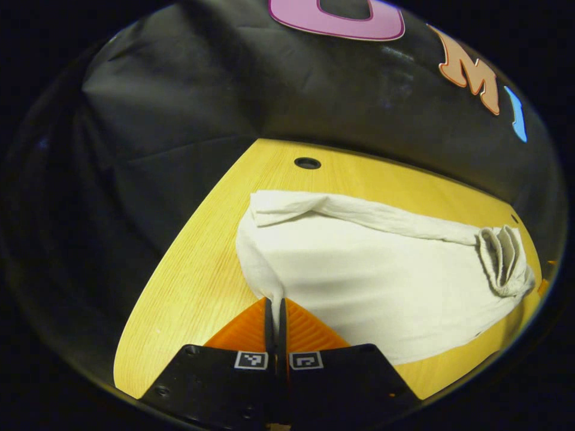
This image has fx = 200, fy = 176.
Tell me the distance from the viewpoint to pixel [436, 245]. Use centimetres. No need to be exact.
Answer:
approximately 22cm
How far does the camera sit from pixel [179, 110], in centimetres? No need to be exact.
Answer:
approximately 32cm
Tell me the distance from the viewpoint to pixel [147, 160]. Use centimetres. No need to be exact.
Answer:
approximately 34cm
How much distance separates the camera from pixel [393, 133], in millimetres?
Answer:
approximately 394mm
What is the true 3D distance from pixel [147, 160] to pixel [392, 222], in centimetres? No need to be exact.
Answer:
approximately 51cm
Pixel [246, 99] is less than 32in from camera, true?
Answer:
yes
